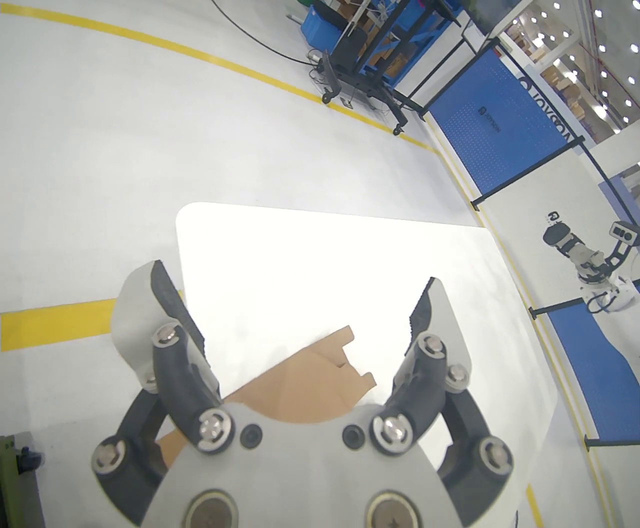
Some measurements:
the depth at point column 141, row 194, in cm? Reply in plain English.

Roughly 86cm.

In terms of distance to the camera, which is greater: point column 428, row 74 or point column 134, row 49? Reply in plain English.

That's point column 428, row 74.

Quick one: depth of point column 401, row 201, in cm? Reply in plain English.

Somewhere near 194cm.

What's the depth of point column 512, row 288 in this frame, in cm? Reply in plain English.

75cm.

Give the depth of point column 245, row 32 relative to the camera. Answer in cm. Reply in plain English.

176cm or so.

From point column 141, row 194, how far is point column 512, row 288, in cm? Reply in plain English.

Around 133cm.

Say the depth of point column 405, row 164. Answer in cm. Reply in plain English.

Estimated at 228cm.

